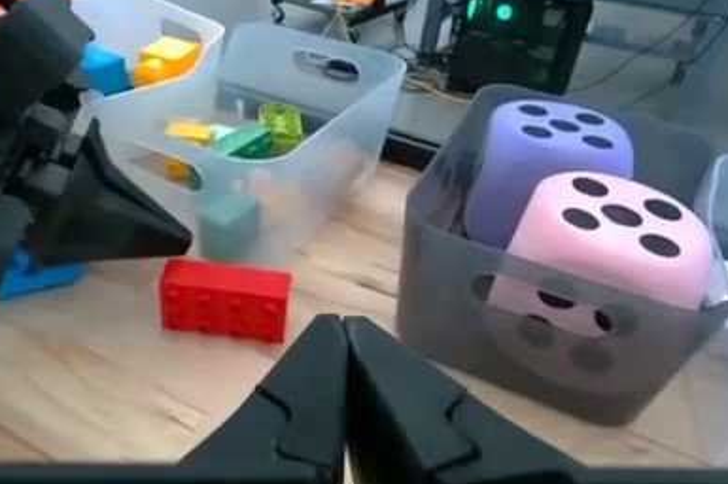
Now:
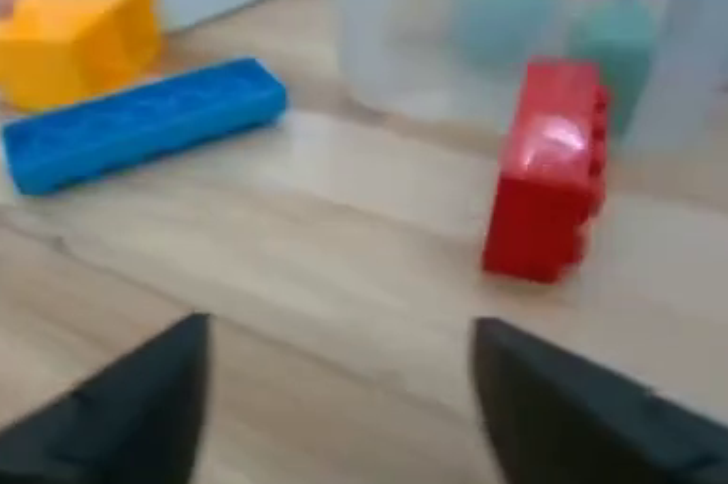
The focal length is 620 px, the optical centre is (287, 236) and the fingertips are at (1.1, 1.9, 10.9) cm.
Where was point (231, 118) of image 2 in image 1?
[45, 279]
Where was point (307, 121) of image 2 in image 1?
[95, 284]
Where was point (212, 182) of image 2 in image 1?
[19, 325]
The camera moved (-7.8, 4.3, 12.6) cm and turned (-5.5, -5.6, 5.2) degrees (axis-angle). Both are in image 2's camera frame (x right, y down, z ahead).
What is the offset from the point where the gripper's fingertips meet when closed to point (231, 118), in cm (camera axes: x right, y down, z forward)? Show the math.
Match in image 1: (45, 279)
Lens distortion: small
With the camera's turn undone = (45, 279) rotated by (5.5, 5.6, -5.2) degrees = (115, 237)
Disparity in y = 237 − 118 = 119 px
Pixels from centre = 237 − 236 = 1 px
Depth = (focal length × move down − pixels from centre × move ahead) ÷ disparity = (620 × 4.3 − 1 × 12.6) ÷ 119 = (2666 − 12.6) ÷ 119 = 2653.4 ÷ 119 = 22.3 cm
Right of the camera = (x − centre x) × depth ÷ focal length = (231 − 287) × 22.3 ÷ 620 = -2.0 cm
Down from the camera = (y − centre y) × depth ÷ focal length = (118 − 236) × 22.3 ÷ 620 = -4.2 cm
Offset = (right, down, depth) − fingertips = (-2.0, -4.2, 22.3) − (1.1, 1.9, 10.9) = (-3.1, -6.1, 11.4) cm
If I closed now, would that point be between the fingertips? no
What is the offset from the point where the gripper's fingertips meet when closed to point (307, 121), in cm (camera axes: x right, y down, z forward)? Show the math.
Match in image 1: (95, 284)
Lens distortion: small
With the camera's turn undone = (95, 284) rotated by (5.5, 5.6, -5.2) degrees = (163, 238)
Disparity in x = 163 − 307 = -144 px
Pixels from centre = 163 − 287 = -124 px
Depth = (focal length × move right − pixels from centre × move ahead) ÷ disparity = (620 × (-7.8) − (-124) × 12.6) ÷ (-144) = (-4836 − (-1562.4)) ÷ (-144) = -3273.6 ÷ (-144) = 22.7 cm
Right of the camera = (x − centre x) × depth ÷ focal length = (307 − 287) × 22.7 ÷ 620 = 0.7 cm
Down from the camera = (y − centre y) × depth ÷ focal length = (121 − 236) × 22.7 ÷ 620 = -4.2 cm
Offset = (right, down, depth) − fingertips = (0.7, -4.2, 22.7) − (1.1, 1.9, 10.9) = (-0.4, -6.1, 11.8) cm
If I closed now, would that point be between the fingertips? no
